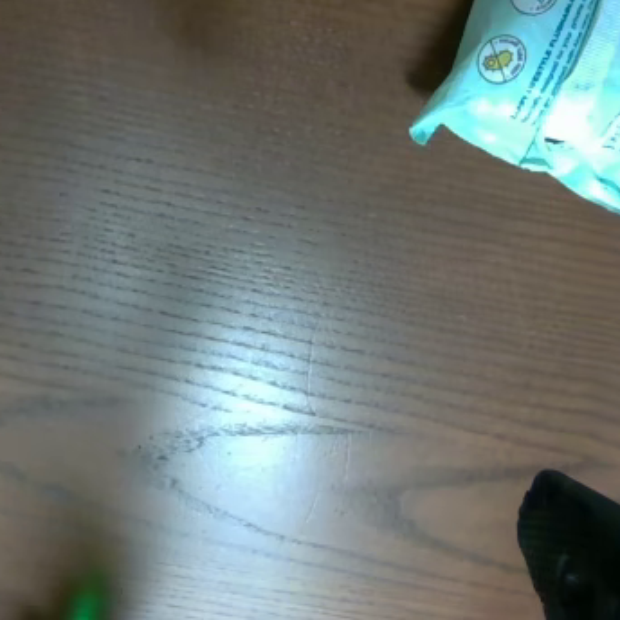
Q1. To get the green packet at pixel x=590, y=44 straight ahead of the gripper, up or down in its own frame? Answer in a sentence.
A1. The gripper should go up.

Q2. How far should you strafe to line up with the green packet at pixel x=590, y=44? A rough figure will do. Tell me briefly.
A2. 99 mm right.

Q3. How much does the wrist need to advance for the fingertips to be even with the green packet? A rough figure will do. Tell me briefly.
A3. 106 mm or so.

